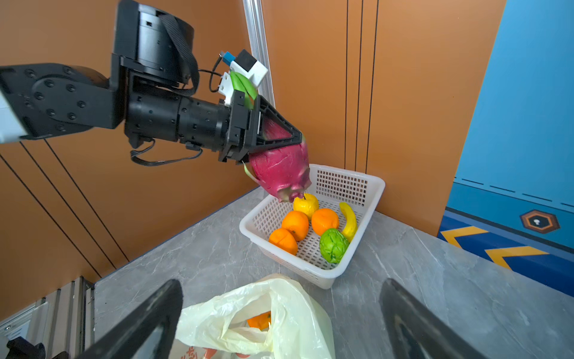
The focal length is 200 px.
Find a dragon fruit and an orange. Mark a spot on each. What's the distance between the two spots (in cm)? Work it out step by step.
Dragon fruit: at (279, 166), depth ≈ 31.3 cm
Orange: at (296, 221), depth ≈ 53.5 cm
Difference in the image plane ≈ 13.3 cm
Depth difference = 53.5 − 31.3 = 22.2 cm
Distance = √(difference in the image plane² + depth difference²) = √(13.3² + 22.2²) = 25.9 cm
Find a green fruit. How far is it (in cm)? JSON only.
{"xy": [333, 243], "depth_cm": 45.7}
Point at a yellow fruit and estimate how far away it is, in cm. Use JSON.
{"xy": [308, 205], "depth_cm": 58.5}
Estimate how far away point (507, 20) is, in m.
0.32
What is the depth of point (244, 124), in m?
0.25
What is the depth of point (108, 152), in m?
0.54
